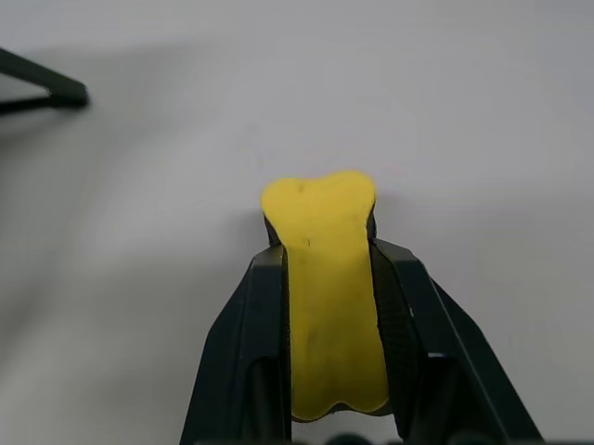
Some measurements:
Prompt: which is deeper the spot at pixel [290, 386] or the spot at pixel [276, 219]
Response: spot at pixel [276, 219]

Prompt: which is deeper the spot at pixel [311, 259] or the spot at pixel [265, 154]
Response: spot at pixel [265, 154]

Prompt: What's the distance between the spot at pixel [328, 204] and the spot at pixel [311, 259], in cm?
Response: 2.1

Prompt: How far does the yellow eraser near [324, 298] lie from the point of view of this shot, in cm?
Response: 8.9

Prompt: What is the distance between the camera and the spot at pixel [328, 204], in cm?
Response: 10.8

